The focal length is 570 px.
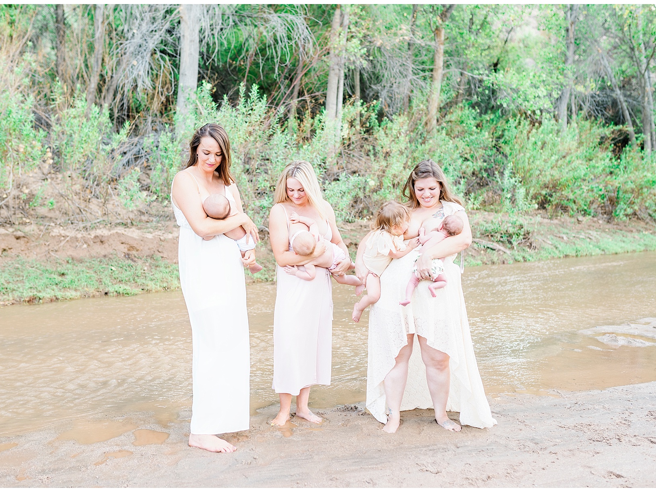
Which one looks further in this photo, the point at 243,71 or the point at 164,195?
the point at 243,71

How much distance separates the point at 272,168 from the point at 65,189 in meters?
4.04

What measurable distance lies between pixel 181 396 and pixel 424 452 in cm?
218

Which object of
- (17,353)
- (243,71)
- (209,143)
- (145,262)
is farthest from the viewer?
(243,71)

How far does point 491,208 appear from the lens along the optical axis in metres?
16.6

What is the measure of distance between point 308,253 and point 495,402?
191 centimetres

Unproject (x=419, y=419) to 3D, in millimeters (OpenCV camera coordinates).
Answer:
(648, 1229, 4012)

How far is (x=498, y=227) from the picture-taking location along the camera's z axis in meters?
14.8

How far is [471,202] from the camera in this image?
45.9 feet

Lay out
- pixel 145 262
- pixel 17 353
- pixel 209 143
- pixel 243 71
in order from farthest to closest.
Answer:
1. pixel 243 71
2. pixel 145 262
3. pixel 17 353
4. pixel 209 143

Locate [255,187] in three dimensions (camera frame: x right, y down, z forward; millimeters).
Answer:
(-1434, -1156, 11211)

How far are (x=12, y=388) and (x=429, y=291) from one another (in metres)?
3.73

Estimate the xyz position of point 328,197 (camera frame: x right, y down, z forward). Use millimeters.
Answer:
(4, -975, 11375)

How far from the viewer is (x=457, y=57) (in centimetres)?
1902

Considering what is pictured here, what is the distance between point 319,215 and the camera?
161 inches

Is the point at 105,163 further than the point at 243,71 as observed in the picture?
No

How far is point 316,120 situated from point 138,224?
180 inches

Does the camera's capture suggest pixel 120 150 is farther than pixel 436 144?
No

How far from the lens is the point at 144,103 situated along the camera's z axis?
13802 mm

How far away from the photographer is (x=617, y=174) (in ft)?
62.1

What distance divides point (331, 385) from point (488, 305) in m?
4.36

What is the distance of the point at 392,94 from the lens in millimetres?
16871

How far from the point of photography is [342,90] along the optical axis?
15.3 metres
